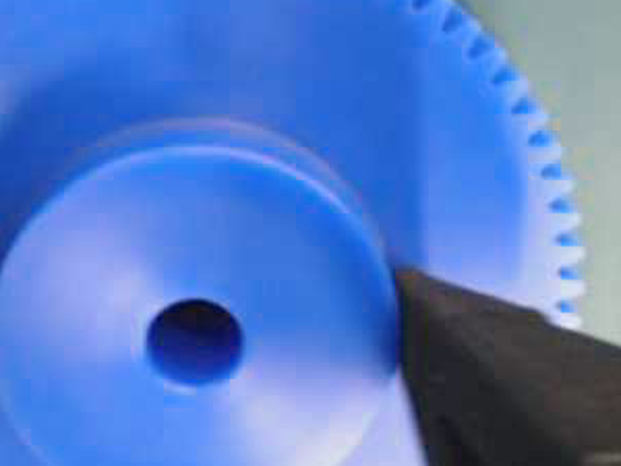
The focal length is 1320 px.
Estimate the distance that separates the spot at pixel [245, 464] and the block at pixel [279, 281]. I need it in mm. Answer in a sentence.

I can't tell, because I don't see any block.

Can you estimate how far the spot at pixel [365, 404] is from the spot at pixel [342, 264]? I need it in mm. Tell me briefly.

roughly 19 mm

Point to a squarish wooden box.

I can't tell, because I don't see any squarish wooden box.

At which pixel can you see a small gear, and how far away, in mm?

[191, 435], 168 mm

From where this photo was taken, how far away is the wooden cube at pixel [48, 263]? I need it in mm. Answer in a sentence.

No wooden cube in view, so I can't say.

